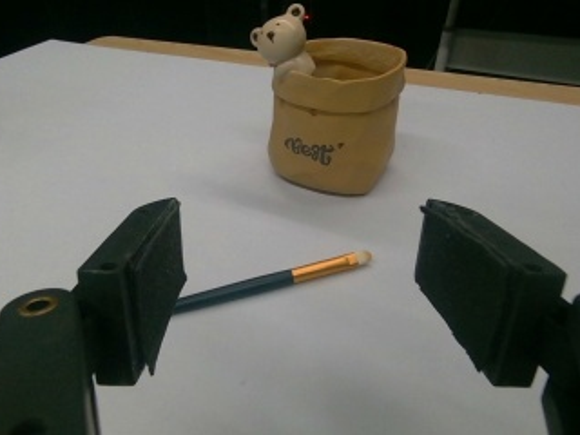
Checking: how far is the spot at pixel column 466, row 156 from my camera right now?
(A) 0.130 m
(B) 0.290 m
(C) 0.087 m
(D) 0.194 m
(B)
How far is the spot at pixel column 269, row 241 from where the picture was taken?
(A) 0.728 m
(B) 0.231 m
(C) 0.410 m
(B)
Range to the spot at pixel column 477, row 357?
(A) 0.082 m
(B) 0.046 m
(A)
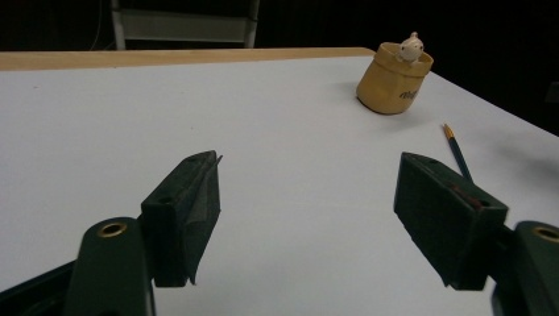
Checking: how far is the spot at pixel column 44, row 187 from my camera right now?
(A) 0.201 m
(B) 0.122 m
(A)
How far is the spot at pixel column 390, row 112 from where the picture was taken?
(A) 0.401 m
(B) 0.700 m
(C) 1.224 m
(A)
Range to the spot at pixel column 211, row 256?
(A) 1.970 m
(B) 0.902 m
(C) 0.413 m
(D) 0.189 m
(D)
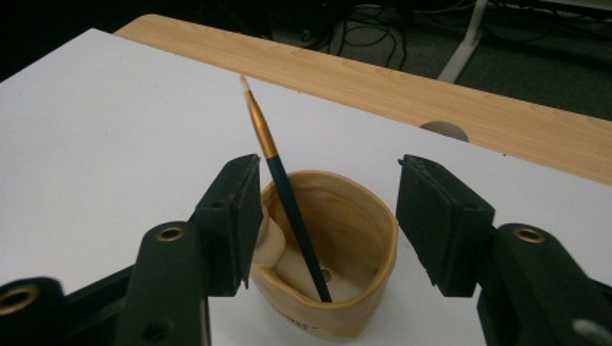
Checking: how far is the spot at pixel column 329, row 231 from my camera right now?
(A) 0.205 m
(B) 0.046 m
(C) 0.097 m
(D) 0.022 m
(A)
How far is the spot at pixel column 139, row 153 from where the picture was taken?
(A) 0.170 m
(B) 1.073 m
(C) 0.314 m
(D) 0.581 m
(C)
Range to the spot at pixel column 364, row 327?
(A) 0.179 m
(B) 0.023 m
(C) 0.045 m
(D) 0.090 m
(A)
